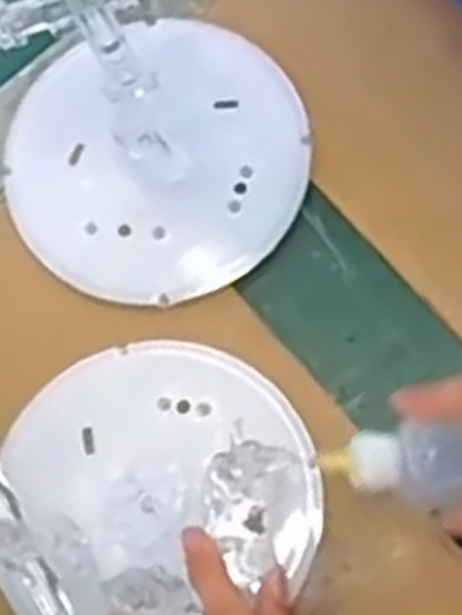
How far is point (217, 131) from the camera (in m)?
0.482
